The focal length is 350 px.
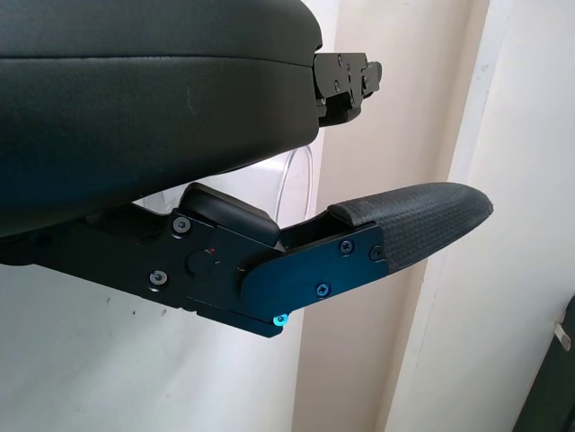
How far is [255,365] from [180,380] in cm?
20.3

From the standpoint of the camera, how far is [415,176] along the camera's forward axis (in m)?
0.652

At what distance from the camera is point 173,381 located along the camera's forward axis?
0.733ft

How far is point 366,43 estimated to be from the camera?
23.32 inches

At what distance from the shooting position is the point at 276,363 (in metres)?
0.537

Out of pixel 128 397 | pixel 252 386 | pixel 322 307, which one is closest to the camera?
pixel 128 397

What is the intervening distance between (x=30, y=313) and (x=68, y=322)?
0.019 meters

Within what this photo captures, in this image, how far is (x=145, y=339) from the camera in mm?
186

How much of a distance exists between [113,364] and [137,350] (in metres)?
0.017

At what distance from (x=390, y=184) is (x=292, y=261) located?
60.8 cm

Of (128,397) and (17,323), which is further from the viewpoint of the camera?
(128,397)

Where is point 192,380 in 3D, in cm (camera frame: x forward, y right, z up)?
(25.2, -6.7, -11.9)

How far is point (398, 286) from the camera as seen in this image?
0.752 m

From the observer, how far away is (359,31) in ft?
1.927

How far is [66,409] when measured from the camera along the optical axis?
14.1 cm

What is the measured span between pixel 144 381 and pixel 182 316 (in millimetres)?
42

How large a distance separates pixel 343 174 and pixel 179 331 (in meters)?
0.514

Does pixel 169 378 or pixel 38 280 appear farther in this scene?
pixel 169 378

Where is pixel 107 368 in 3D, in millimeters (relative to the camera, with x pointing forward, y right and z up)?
(160, -82, -71)

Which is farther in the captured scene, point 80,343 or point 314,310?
point 314,310

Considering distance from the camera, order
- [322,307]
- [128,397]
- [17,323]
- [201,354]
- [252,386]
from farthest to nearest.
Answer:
[322,307] → [252,386] → [201,354] → [128,397] → [17,323]

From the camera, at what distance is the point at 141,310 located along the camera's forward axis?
0.586 feet

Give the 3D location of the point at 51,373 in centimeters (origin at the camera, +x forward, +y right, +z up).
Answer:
(13.1, -8.8, -6.0)
